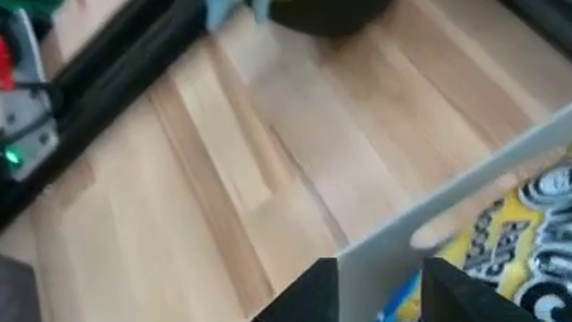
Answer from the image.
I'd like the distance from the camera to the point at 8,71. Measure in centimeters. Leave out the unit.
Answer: 44.6
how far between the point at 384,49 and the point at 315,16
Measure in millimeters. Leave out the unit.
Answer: 44
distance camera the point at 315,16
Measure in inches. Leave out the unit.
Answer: 10.8
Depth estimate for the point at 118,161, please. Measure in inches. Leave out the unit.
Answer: 15.1
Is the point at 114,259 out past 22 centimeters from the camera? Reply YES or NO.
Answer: YES
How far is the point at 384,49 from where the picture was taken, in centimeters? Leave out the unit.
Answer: 28.6
